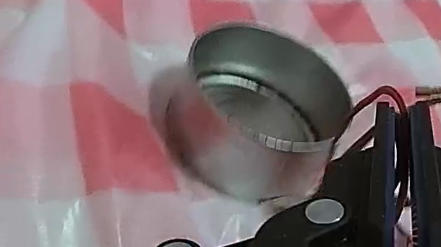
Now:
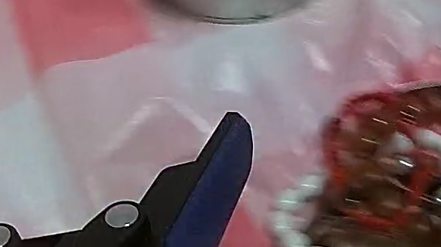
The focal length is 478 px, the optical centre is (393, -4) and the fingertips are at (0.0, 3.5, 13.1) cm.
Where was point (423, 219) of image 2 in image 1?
out of view
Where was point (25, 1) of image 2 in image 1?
[86, 123]
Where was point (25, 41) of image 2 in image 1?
[83, 158]
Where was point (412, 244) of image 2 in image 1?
out of view
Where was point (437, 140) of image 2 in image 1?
out of view
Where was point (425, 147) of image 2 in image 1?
out of view
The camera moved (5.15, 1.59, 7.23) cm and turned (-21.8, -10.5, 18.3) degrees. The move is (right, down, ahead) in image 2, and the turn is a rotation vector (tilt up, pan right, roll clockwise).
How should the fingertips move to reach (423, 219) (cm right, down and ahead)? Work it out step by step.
Match in image 1: out of view, so can't triangulate
Depth by eye ≈ 13.8 cm
Right of the camera ≈ 0.9 cm
Down from the camera ≈ 7.0 cm
Offset = (right, down, depth) - fingertips = (0.9, 7.0, 13.8) - (0.0, 3.5, 13.1) = (0.9, 3.5, 0.7) cm
Between the fingers? no
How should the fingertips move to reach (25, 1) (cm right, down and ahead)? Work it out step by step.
Match in image 1: (86, 123)
Lens distortion: too large to triangulate
Depth by eye ≈ 14.4 cm
Right of the camera ≈ -14.2 cm
Down from the camera ≈ 0.2 cm
Offset = (right, down, depth) - fingertips = (-14.2, 0.2, 14.4) - (0.0, 3.5, 13.1) = (-14.2, -3.3, 1.3) cm
Between the fingers? no
